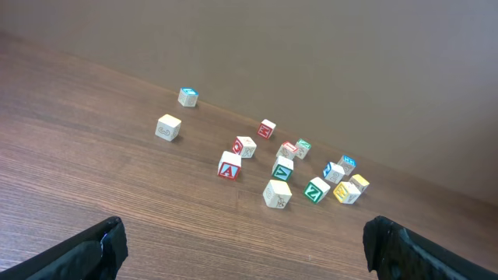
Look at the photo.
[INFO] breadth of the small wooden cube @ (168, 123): 0.035 meters
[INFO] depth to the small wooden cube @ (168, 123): 0.407 meters
